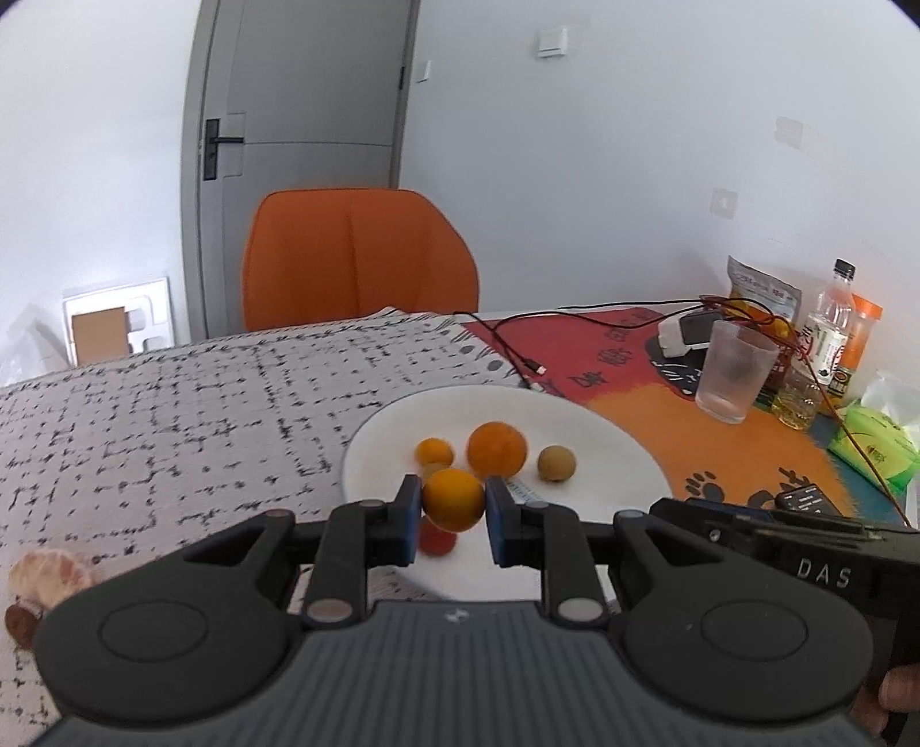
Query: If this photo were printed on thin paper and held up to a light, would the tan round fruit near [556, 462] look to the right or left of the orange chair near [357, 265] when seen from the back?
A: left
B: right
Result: A: left
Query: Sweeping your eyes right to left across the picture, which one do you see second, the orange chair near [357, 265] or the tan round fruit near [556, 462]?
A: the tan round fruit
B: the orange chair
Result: B: the orange chair
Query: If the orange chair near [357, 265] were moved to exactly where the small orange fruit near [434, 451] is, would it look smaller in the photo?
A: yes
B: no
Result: B: no
